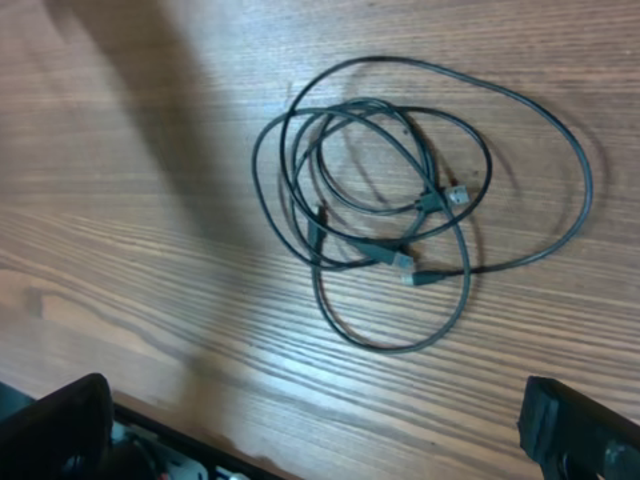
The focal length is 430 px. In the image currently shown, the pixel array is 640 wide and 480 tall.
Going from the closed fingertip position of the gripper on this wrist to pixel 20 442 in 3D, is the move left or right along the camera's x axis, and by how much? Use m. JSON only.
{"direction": "left", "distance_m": 0.047}

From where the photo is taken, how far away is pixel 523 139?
0.260 m

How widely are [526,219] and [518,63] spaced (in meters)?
0.094

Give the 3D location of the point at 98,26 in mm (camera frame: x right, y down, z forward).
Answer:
(-214, -207, 415)

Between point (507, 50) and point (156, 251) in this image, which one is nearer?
point (507, 50)

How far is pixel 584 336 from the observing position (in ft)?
0.874

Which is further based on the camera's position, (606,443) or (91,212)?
(91,212)

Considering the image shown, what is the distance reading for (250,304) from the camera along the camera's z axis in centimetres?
39.3

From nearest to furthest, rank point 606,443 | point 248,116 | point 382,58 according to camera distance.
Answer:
point 606,443, point 382,58, point 248,116

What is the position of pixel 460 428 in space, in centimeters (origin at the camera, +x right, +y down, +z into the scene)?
(10.5, 14.1, 32.0)

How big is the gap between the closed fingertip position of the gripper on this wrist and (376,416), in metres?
0.284

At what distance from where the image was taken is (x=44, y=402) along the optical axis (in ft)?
0.250

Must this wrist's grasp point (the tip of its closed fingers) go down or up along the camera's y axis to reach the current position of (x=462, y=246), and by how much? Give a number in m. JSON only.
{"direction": "up", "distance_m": 0.031}

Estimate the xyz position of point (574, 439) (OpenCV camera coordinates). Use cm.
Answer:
(4.7, 3.7, 7.8)

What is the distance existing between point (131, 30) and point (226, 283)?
0.248 m

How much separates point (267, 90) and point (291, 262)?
0.139m

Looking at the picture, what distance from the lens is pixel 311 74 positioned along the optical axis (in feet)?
1.044

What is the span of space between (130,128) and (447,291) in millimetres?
332

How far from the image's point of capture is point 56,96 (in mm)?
467

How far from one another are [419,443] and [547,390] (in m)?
0.284

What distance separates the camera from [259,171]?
1.175ft

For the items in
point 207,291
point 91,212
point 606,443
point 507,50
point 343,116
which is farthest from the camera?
point 91,212

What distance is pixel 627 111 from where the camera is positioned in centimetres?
23.3

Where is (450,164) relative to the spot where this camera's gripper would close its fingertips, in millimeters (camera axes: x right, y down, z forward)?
(85, -84, 189)

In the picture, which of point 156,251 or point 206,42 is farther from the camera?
point 156,251

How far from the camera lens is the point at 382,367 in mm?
341

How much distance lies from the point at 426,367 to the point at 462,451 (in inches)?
2.74
